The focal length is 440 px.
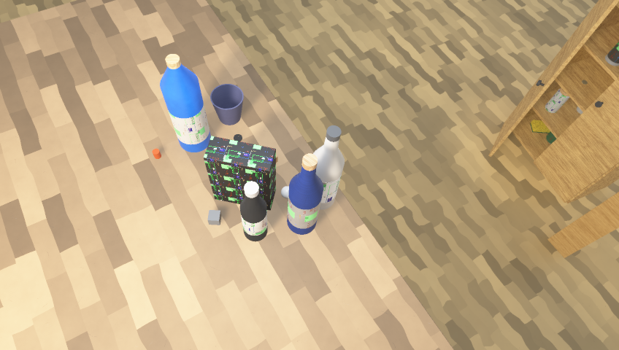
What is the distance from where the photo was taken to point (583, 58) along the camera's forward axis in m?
2.082

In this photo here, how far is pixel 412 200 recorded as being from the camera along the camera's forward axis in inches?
84.62

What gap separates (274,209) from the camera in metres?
1.128

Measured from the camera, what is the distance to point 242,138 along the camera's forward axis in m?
1.229

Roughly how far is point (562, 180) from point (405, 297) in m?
1.543

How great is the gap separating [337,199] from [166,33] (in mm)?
787

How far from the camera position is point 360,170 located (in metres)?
2.210

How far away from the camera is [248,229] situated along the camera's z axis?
1.019m

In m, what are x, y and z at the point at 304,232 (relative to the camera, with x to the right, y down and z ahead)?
(-0.014, 0.145, 1.090)

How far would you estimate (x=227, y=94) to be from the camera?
4.042 ft

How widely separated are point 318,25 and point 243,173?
1.963 m

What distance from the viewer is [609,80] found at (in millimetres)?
2036

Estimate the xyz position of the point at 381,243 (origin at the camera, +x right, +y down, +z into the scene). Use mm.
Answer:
(334, 317, 2027)

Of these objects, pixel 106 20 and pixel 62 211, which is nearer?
pixel 62 211

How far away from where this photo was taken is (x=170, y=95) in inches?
39.04

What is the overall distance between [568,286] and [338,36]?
1817 mm

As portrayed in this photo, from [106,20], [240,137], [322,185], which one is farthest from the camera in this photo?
[106,20]

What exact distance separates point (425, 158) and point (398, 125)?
0.237 metres

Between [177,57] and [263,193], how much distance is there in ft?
1.186

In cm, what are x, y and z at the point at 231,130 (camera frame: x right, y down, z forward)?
(-22.1, -12.5, 123.9)

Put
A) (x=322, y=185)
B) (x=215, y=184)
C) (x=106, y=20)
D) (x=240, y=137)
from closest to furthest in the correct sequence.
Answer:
(x=322, y=185) < (x=215, y=184) < (x=240, y=137) < (x=106, y=20)

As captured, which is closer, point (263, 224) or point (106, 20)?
point (263, 224)
